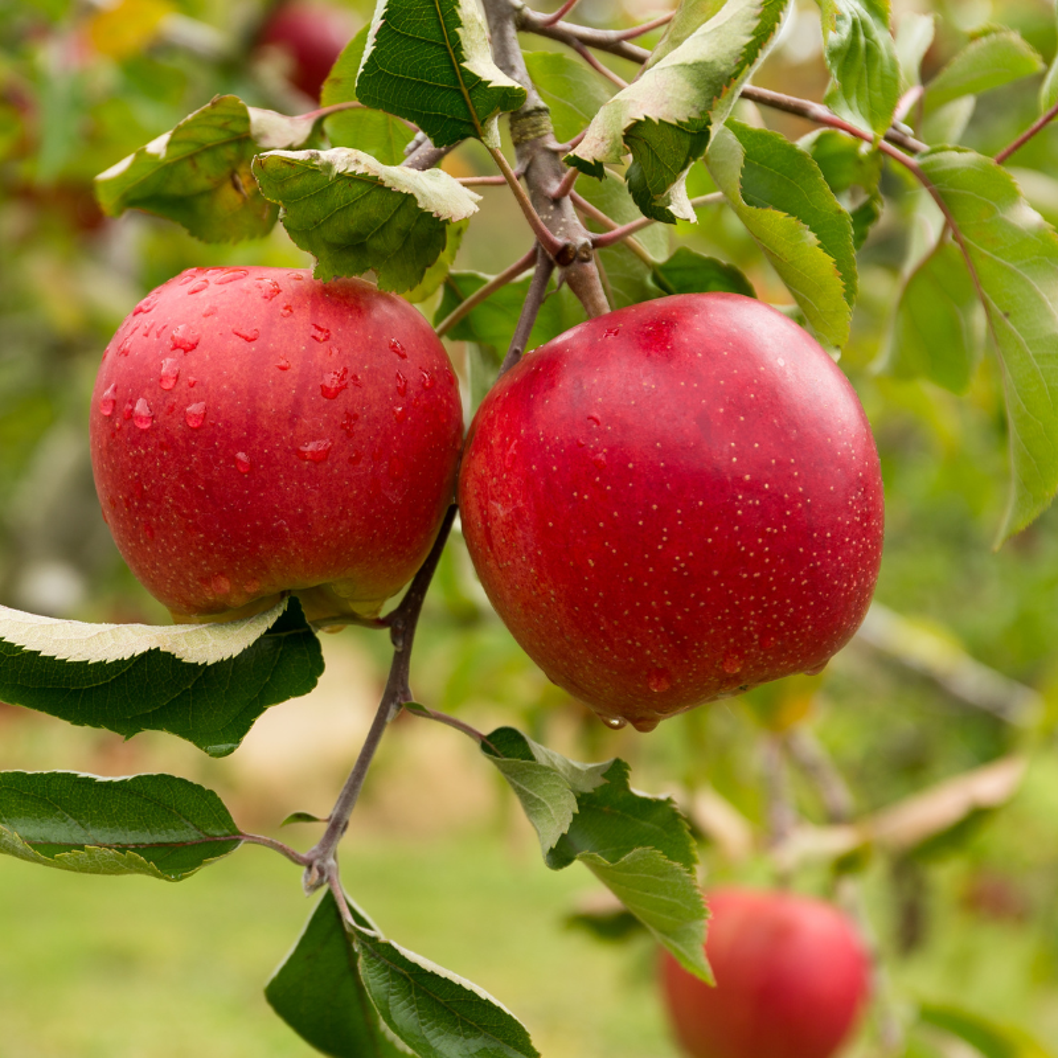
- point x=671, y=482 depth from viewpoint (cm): 31.0
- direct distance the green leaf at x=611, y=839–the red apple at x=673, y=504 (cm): 7.6
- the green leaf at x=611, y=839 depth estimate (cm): 34.7
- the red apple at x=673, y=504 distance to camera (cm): 31.0
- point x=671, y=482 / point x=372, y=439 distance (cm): 5.6
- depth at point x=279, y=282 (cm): 32.9
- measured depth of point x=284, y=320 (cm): 32.2
